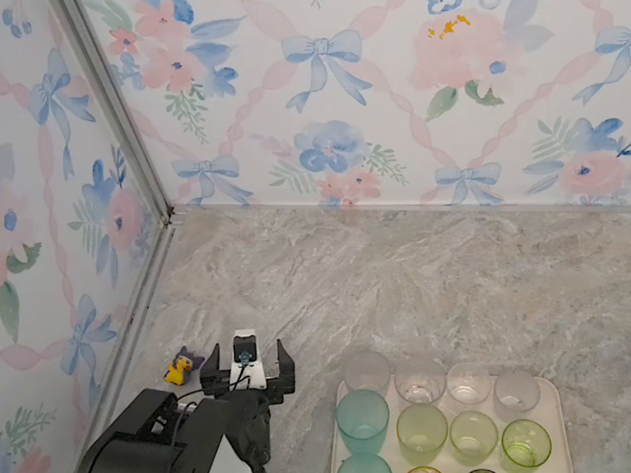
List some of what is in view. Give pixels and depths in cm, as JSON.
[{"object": "clear textured cup", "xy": [368, 371], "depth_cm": 88.5}, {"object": "clear smooth cup", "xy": [424, 381], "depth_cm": 89.5}, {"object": "clear cup", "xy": [555, 349], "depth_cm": 102.1}]
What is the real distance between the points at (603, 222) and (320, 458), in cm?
79.9
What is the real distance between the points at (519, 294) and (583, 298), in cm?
12.8
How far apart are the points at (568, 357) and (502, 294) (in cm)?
17.7
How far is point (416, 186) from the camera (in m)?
1.248
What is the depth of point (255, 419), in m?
0.701
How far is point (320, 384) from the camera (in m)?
0.968
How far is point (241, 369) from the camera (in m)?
0.751
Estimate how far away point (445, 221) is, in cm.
123.7
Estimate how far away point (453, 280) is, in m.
1.126
